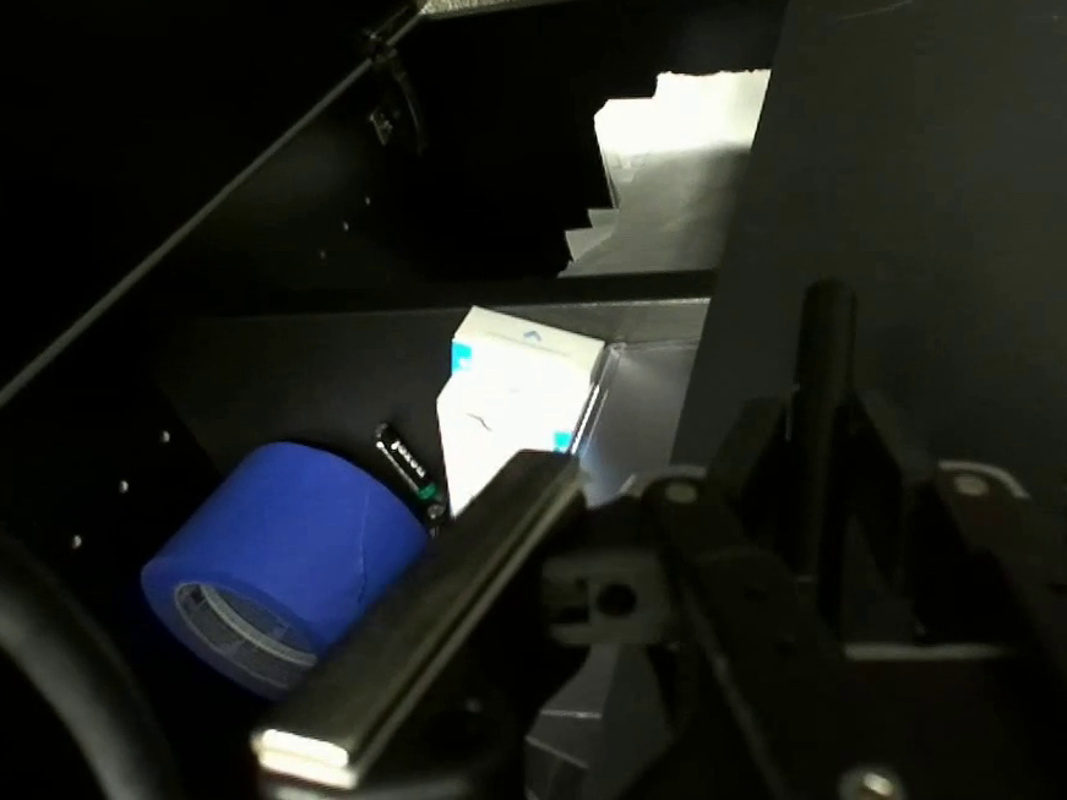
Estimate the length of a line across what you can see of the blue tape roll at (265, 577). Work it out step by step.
True size ≈ 12.2 cm
Opposite edges: (196, 652), (363, 472)
Apparent size = √((363 - 196)² + (652 - 472)²) = 246 px
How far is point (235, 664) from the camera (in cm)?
43.8
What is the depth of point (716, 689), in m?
0.09
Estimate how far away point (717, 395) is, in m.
0.25
